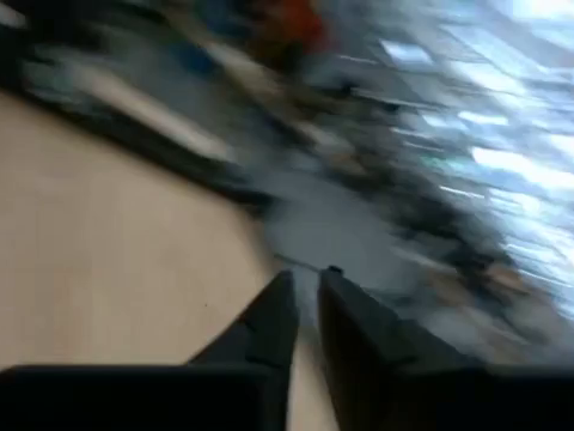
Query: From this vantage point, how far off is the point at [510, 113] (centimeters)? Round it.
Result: The depth is 319 centimeters.
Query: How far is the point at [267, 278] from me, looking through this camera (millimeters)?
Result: The depth is 587 millimeters.
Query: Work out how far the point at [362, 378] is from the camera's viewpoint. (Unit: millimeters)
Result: It's 70 millimeters away.
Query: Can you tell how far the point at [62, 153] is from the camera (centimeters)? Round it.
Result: Its depth is about 39 centimeters.
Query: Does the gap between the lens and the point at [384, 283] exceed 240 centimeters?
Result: yes
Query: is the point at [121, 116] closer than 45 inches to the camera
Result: yes
